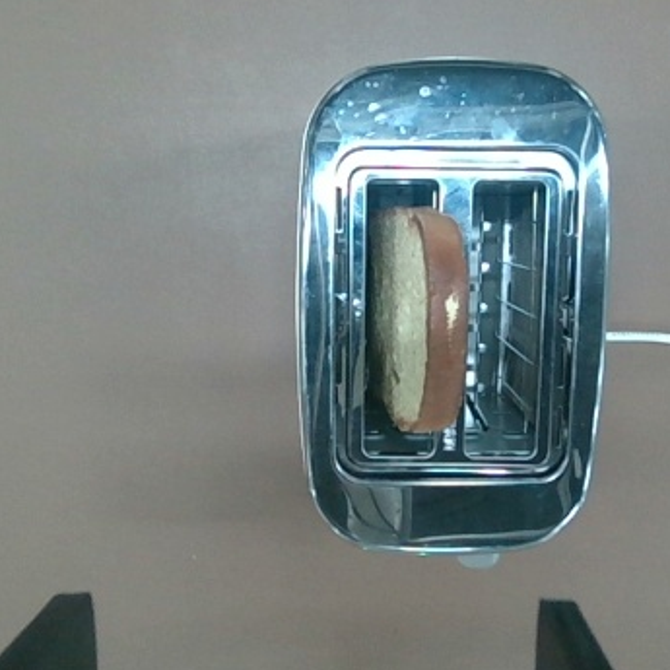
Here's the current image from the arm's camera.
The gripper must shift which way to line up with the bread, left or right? Right
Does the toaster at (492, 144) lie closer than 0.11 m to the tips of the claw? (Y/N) N
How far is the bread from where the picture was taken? Approximately 0.336 m
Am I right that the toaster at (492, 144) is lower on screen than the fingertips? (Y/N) N
